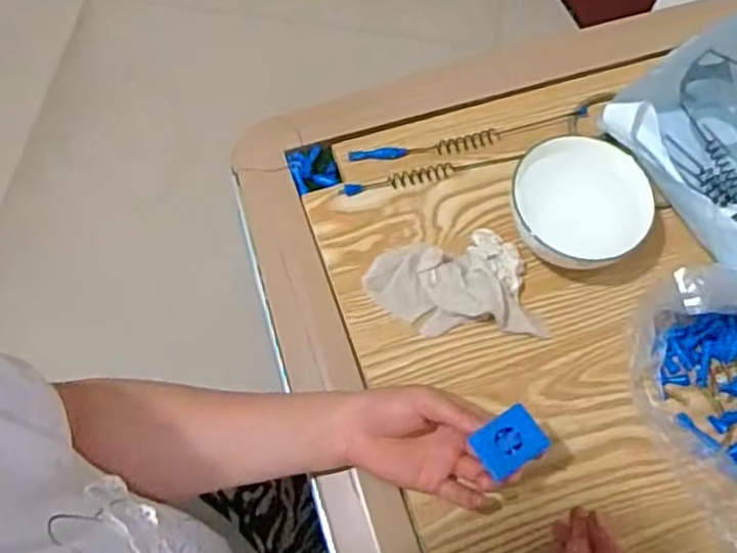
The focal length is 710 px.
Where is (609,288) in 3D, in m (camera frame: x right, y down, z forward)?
(0.203, 0.010, 0.594)

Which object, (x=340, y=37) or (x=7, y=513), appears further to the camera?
(x=340, y=37)

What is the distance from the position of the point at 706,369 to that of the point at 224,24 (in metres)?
1.599

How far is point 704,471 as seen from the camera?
1.746 ft

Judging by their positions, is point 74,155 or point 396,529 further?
point 74,155

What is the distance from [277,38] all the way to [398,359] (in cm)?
143.9

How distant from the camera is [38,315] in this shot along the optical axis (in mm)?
1544

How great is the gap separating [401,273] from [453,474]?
16.7 centimetres

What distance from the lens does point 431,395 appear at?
0.498 meters

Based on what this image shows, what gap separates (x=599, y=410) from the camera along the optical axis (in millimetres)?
551

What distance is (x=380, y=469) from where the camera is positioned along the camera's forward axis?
1.650ft

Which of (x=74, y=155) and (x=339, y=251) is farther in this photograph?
(x=74, y=155)

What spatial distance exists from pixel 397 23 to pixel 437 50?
0.154m

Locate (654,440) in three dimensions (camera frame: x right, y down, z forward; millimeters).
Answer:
(219, 126, 541)

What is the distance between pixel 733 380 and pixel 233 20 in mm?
1609

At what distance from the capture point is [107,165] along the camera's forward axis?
1.671m

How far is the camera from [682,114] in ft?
2.164

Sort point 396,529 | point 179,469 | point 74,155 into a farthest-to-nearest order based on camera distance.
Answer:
point 74,155 → point 396,529 → point 179,469

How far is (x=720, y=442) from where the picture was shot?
539 mm

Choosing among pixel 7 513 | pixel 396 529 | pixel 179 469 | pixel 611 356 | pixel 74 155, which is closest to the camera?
pixel 7 513

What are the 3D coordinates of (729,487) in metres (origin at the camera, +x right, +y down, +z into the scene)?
(0.268, 0.157, 0.525)

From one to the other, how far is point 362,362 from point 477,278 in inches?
4.47

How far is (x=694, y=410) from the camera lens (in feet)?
1.808
